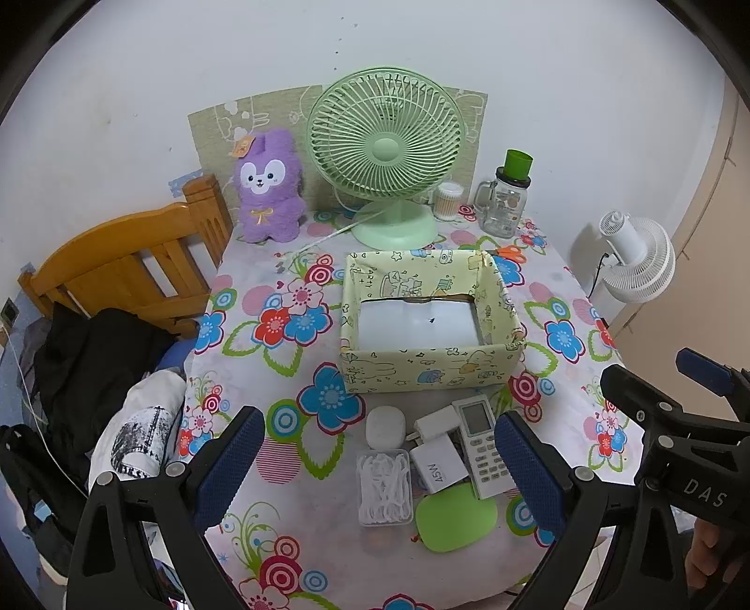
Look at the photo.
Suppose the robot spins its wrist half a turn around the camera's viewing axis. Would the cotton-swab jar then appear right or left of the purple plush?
Left.
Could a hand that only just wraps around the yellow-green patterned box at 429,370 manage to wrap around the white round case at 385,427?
Yes.
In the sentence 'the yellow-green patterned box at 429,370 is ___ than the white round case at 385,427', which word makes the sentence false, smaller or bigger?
Smaller.
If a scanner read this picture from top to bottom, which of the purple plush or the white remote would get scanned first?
The purple plush.
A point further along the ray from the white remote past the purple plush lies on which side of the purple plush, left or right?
Left.
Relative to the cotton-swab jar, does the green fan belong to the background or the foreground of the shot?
The foreground.
